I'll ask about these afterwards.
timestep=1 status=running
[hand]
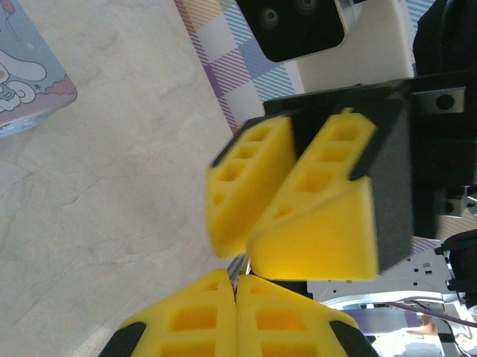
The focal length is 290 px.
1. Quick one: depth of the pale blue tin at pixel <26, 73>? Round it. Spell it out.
Ten inches
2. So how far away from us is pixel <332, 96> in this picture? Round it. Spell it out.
Five inches
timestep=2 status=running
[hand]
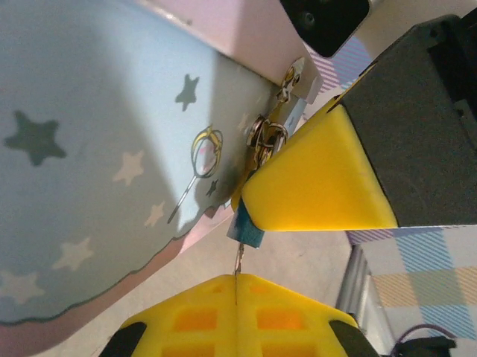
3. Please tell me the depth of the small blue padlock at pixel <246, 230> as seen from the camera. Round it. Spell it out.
Four inches
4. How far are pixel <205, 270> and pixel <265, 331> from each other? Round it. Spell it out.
Eight inches
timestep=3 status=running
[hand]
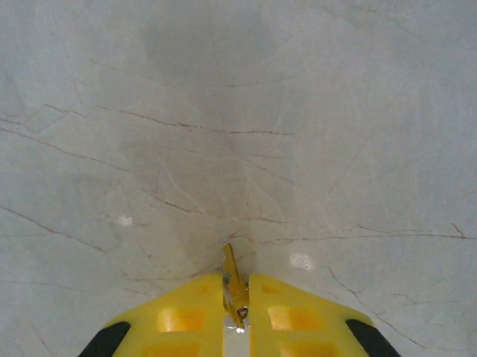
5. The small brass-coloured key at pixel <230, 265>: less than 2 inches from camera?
No
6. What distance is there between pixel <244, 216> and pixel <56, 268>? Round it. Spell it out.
Two inches
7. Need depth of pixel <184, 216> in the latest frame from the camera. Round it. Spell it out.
Three inches
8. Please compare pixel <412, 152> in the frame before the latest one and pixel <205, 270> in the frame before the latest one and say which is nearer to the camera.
Pixel <412, 152> in the frame before the latest one
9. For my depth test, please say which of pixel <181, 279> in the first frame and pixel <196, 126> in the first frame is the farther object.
Pixel <196, 126> in the first frame
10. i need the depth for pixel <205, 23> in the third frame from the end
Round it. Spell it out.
Twenty-nine inches
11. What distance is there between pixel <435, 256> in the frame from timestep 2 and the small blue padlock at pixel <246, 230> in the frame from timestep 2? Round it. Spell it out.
Twenty-seven inches
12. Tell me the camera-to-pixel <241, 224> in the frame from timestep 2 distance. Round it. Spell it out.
Four inches
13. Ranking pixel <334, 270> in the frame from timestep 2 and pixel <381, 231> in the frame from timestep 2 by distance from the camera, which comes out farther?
Pixel <381, 231> in the frame from timestep 2
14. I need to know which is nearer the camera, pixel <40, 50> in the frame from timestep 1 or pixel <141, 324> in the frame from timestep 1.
Pixel <141, 324> in the frame from timestep 1
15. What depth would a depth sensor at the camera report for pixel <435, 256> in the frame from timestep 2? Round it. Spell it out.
Twenty-four inches
